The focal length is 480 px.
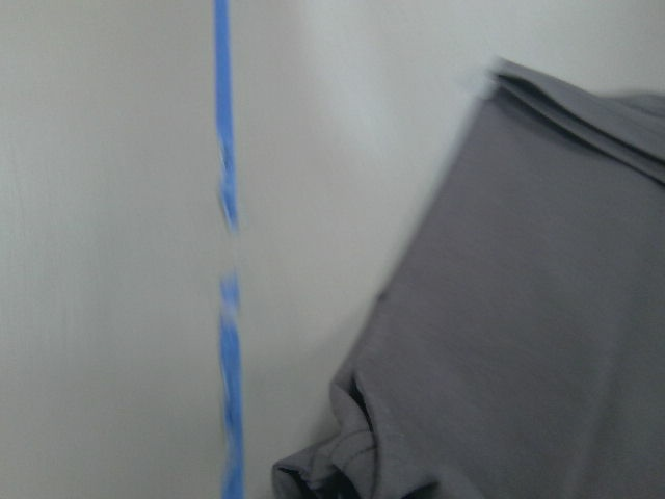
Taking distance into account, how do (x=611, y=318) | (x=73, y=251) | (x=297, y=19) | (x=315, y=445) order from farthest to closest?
1. (x=297, y=19)
2. (x=73, y=251)
3. (x=611, y=318)
4. (x=315, y=445)

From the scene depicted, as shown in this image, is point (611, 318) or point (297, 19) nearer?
point (611, 318)

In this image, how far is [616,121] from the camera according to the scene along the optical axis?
279 mm

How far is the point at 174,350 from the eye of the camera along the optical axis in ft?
0.762

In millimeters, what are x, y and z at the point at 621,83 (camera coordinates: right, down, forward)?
(175, -102, 292)

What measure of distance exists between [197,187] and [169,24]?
137 mm

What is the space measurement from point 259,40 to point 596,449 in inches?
11.82

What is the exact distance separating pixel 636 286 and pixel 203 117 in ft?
0.839

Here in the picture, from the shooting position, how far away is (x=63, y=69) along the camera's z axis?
0.317 meters

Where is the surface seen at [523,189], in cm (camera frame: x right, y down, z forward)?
(10.4, -3.4, 26.5)

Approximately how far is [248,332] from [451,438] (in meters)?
0.105

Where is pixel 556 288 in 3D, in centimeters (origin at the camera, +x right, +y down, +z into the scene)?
(11.1, 1.8, 24.1)

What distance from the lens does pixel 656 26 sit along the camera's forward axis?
312mm

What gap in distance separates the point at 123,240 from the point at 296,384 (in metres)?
0.122

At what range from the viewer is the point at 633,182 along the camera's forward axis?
0.867 ft

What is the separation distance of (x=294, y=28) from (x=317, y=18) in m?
0.018

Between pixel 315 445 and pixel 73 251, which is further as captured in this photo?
pixel 73 251

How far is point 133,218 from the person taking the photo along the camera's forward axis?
265 millimetres

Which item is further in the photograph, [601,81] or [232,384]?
[601,81]

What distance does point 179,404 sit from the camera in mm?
221

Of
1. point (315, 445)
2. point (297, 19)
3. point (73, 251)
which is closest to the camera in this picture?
point (315, 445)

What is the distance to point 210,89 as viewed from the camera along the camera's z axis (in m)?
0.303

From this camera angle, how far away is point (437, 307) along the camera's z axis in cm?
23.9
